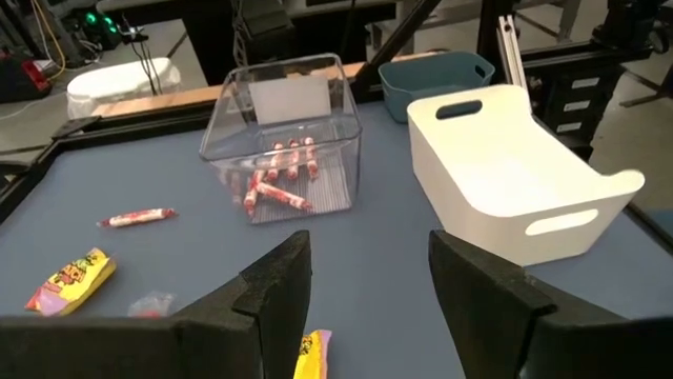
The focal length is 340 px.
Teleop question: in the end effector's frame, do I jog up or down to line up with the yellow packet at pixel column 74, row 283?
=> Down.
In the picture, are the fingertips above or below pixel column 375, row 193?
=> Below.
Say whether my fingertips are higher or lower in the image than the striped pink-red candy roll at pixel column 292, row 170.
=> Lower.
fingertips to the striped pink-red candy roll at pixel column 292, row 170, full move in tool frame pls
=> Left: 2.2 inches, down: 1.4 inches and forward: 8.6 inches.
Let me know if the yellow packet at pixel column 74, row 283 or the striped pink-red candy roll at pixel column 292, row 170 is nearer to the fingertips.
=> The striped pink-red candy roll.
